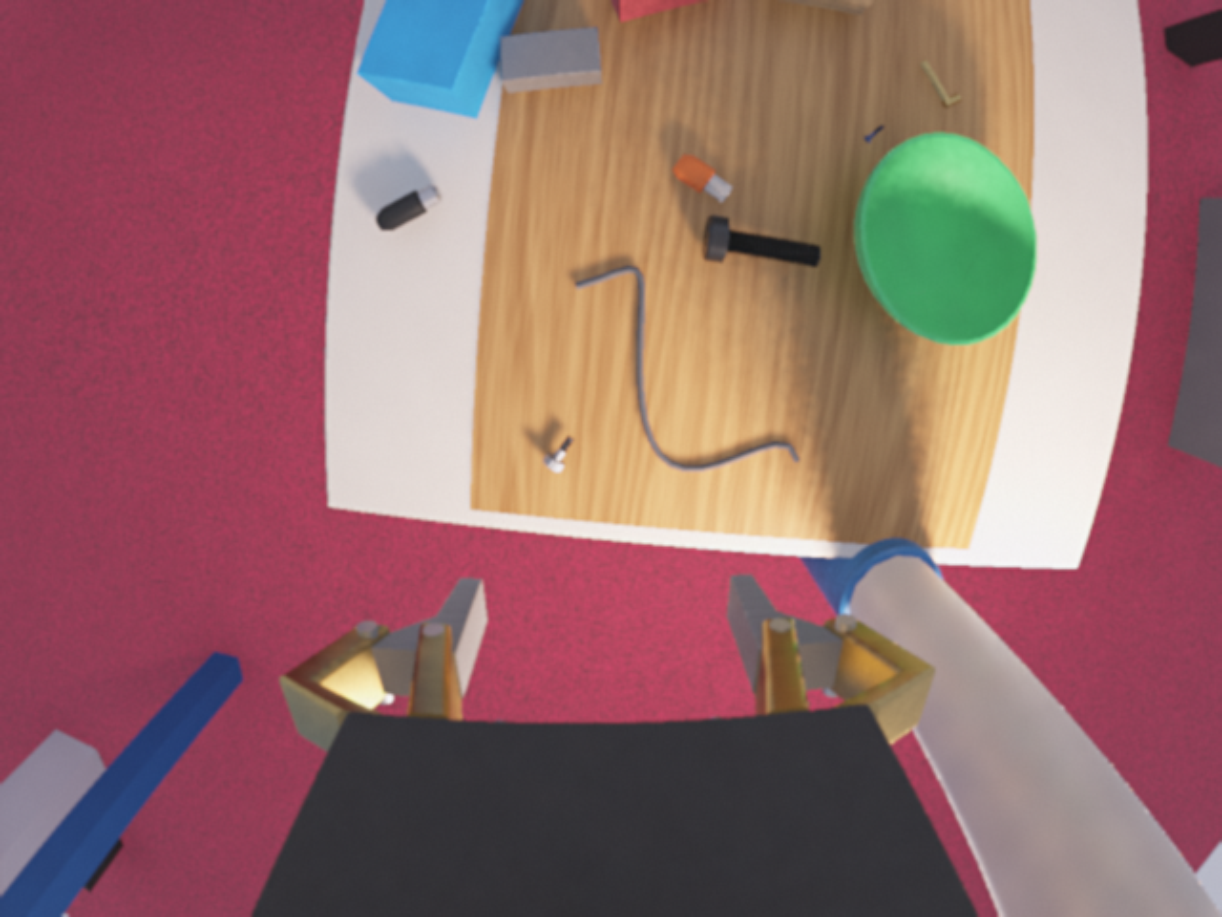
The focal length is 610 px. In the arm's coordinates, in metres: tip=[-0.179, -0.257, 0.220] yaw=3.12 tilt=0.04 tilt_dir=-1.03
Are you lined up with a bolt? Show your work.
Bolt: pixel (558, 455)
Spot straight below the gripper: (611, 401)
Error right in the picture ~ -0.035 m
Error up in the picture ~ -0.035 m
Picture right, in the arm's axes = (cos(yaw), sin(yaw)) = (cos(3.12), sin(3.12)) = (-1.000, 0.022)
Picture up, in the arm's axes = (-sin(yaw), cos(yaw)) = (-0.022, -1.000)
Move = error right * picture right + error up * picture up = -0.035 * (-1.000, 0.022) + (-0.035) * (-0.022, -1.000) = (0.036, 0.034) m
Target = tip + move = (-0.179, -0.257) + (0.036, 0.034) = (-0.143, -0.223) m
Length of the move = sqrt(0.036**2 + 0.034**2) = 0.050 m
Lined up (within 0.02 m)? 0.050 >= 0.02, so no
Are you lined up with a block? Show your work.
Block: pixel (550, 60)
Spot straight below the gripper: (611, 401)
Error right in the picture ~ -0.035 m
Error up in the picture ~ 0.226 m
Picture right, in the arm's axes = (cos(yaw), sin(yaw)) = (cos(3.12), sin(3.12)) = (-1.000, 0.022)
Picture up, in the arm's axes = (-sin(yaw), cos(yaw)) = (-0.022, -1.000)
Move = error right * picture right + error up * picture up = -0.035 * (-1.000, 0.022) + 0.226 * (-0.022, -1.000) = (0.030, -0.227) m
Target = tip + move = (-0.179, -0.257) + (0.030, -0.227) = (-0.149, -0.484) m
Length of the move = sqrt(0.030**2 + (-0.227)**2) = 0.229 m
Lined up (within 0.02 m)? 0.229 >= 0.02, so no
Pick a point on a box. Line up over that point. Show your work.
Box: pixel (438, 52)
Spot straight below the gripper: (611, 401)
Error right in the picture ~ -0.097 m
Error up in the picture ~ 0.222 m
Picture right, in the arm's axes = (cos(yaw), sin(yaw)) = (cos(3.12), sin(3.12)) = (-1.000, 0.022)
Picture up, in the arm's axes = (-sin(yaw), cos(yaw)) = (-0.022, -1.000)
Move = error right * picture right + error up * picture up = -0.097 * (-1.000, 0.022) + 0.222 * (-0.022, -1.000) = (0.092, -0.224) m
Target = tip + move = (-0.179, -0.257) + (0.092, -0.224) = (-0.087, -0.481) m
Length of the move = sqrt(0.092**2 + (-0.224)**2) = 0.242 m
Lined up before moving (within 0.02 m)? 0.242 >= 0.02, so no
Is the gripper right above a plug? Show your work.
Plug: pixel (701, 176)
Spot straight below the gripper: (611, 401)
Error right in the picture ~ 0.059 m
Error up in the picture ~ 0.149 m
Picture right, in the arm's axes = (cos(yaw), sin(yaw)) = (cos(3.12), sin(3.12)) = (-1.000, 0.022)
Picture up, in the arm's axes = (-sin(yaw), cos(yaw)) = (-0.022, -1.000)
Move = error right * picture right + error up * picture up = 0.059 * (-1.000, 0.022) + 0.149 * (-0.022, -1.000) = (-0.062, -0.148) m
Target = tip + move = (-0.179, -0.257) + (-0.062, -0.148) = (-0.241, -0.405) m
Length of the move = sqrt((-0.062)**2 + (-0.148)**2) = 0.160 m
Lined up (within 0.02 m)? 0.160 >= 0.02, so no
